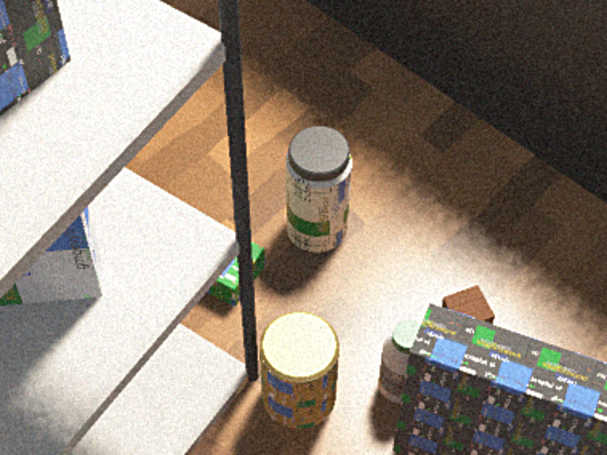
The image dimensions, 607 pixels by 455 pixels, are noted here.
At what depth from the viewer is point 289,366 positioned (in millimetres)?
1089

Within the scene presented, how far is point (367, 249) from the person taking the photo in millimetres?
1291

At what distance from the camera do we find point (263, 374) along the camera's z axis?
1.117 metres

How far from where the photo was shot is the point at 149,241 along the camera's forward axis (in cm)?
99.2

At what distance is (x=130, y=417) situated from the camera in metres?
1.162

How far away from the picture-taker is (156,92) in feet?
2.528
